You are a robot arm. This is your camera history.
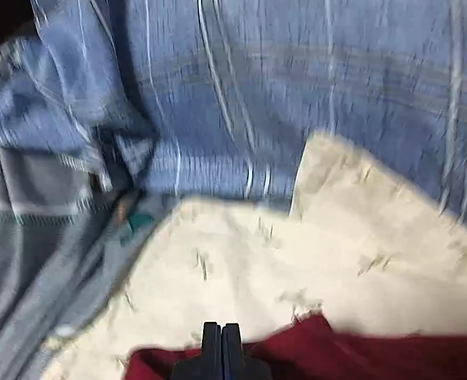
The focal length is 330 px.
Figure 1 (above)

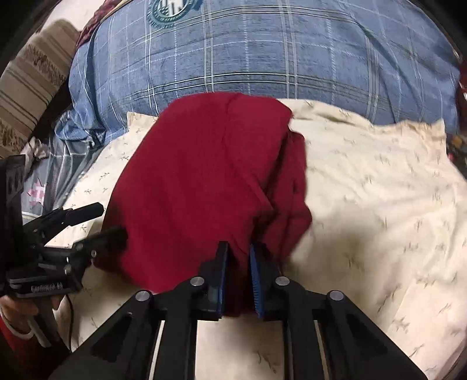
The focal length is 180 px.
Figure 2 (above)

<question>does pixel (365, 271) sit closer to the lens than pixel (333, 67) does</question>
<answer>yes</answer>
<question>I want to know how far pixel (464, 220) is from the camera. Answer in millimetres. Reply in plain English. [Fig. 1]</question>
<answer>In camera coordinates, pixel (464, 220) has a depth of 150 mm.</answer>
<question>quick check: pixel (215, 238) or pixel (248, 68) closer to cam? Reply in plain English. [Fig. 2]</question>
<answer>In the depth comparison of pixel (215, 238) and pixel (248, 68), the closer one is pixel (215, 238).</answer>
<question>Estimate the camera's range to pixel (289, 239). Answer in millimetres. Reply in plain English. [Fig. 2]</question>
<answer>Pixel (289, 239) sits 127 mm from the camera.</answer>
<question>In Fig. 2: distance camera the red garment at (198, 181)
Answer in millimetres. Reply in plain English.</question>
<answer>Relative to the camera, the red garment at (198, 181) sits at a depth of 138 mm.</answer>
